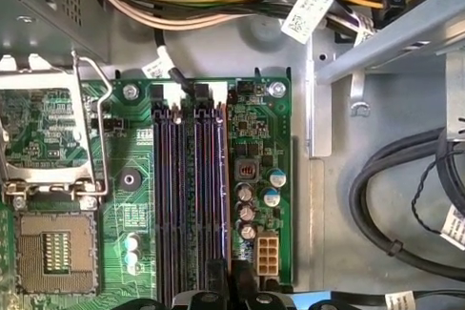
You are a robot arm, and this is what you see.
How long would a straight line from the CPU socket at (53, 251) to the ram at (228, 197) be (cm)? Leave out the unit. 9.3
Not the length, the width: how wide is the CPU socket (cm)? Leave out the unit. 4.0
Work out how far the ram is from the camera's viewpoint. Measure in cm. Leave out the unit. 17.6
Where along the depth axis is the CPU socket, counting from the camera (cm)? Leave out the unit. 19.0
